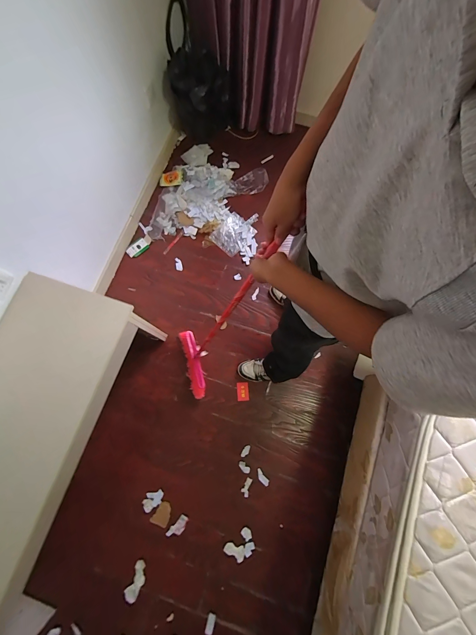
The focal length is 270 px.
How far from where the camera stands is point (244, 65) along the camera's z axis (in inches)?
52.63

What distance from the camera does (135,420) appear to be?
1.253 m

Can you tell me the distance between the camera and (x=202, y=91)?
1215 millimetres

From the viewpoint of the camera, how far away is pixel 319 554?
1.101 m

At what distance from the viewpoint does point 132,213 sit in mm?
1459

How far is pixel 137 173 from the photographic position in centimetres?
147.1

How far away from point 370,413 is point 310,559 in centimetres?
67.0

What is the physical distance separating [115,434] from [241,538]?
2.365 ft

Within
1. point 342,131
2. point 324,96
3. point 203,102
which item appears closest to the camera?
point 342,131

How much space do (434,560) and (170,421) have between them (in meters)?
1.009

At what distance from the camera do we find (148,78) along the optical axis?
1.283 m

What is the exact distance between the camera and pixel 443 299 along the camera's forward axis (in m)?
0.209

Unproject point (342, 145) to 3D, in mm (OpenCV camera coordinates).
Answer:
(118, -194, 304)

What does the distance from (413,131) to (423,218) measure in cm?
6.5

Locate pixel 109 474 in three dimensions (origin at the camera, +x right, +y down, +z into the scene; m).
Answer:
(-0.566, 0.693, 1.186)

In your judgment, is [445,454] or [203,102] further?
[203,102]

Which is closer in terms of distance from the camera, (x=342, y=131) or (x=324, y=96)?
(x=342, y=131)

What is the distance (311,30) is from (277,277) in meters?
1.418

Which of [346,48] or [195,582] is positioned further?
[346,48]

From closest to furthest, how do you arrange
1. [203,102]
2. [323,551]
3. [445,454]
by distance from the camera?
[445,454]
[323,551]
[203,102]

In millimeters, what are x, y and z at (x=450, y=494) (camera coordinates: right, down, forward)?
(542, 454, 688)

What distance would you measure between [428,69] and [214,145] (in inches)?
66.51

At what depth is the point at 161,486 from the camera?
1228 mm
